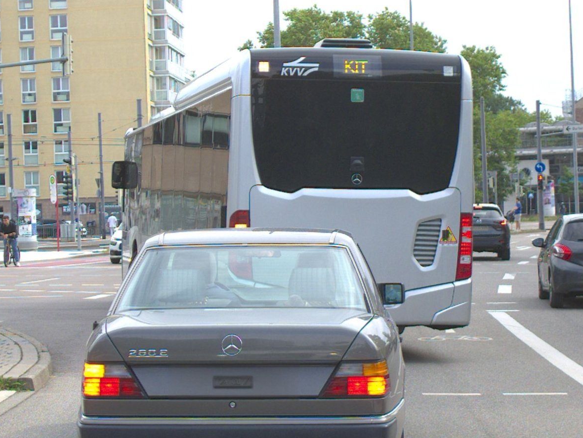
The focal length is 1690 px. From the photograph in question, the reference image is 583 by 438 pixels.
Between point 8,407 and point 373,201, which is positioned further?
point 373,201

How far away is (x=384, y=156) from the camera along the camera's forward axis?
16.8m

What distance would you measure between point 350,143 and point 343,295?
7854 mm

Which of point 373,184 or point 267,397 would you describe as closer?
point 267,397

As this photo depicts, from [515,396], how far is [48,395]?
398cm

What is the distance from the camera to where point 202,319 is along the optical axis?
8397 mm

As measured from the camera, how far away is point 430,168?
16.8 meters

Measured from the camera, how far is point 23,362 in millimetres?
16498

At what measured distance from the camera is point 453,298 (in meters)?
16.9

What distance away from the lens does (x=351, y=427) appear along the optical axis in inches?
308

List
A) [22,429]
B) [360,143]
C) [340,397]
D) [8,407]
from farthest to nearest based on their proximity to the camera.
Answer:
[360,143] → [8,407] → [22,429] → [340,397]

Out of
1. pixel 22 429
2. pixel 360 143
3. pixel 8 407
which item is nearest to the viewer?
pixel 22 429

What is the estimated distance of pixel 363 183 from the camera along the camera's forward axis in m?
16.8

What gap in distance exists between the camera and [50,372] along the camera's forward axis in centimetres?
1526

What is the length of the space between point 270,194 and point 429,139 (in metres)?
1.67

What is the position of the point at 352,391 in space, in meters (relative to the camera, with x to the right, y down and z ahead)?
(0.28, 0.78, 7.76)

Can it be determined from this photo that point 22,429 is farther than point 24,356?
No

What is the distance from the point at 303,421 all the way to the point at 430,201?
9.19 metres

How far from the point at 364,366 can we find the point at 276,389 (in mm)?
426

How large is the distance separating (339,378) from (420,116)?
362 inches

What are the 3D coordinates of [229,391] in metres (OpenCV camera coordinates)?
(-0.29, 0.80, 7.85)

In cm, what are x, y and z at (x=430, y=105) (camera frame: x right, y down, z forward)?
(138, -112, 1688)

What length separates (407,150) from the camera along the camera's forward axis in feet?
55.3
